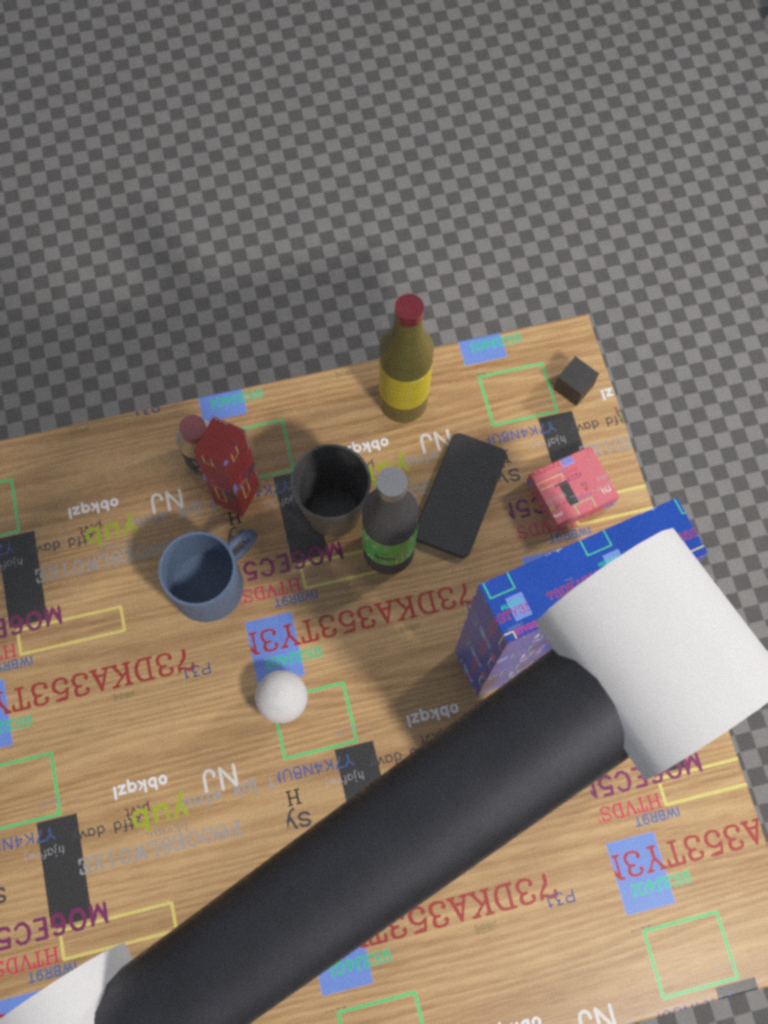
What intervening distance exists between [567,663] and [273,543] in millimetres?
754

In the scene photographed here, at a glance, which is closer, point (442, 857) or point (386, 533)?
point (442, 857)

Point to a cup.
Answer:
(331,488)

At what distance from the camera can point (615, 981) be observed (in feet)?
3.708

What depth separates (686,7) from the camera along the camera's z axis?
96.82 inches

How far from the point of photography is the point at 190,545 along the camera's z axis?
1226mm

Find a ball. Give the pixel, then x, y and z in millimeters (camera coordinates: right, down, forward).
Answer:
[281,696], at (-109, 196, 1163)

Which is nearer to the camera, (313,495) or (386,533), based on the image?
(386,533)

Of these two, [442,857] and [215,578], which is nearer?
[442,857]

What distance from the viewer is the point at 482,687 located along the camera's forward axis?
1159mm

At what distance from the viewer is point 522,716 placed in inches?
21.88

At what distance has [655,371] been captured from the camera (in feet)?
7.131

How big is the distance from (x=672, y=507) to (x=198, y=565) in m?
0.552

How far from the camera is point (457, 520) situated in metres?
1.278

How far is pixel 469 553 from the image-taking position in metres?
1.267

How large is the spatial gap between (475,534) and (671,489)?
0.937 metres

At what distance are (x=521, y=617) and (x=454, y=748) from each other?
1.281 feet

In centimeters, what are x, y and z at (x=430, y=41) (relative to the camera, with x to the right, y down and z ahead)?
(10.3, -103.9, 242.2)

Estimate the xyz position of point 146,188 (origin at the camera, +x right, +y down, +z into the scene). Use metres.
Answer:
(-0.497, -0.677, 2.295)
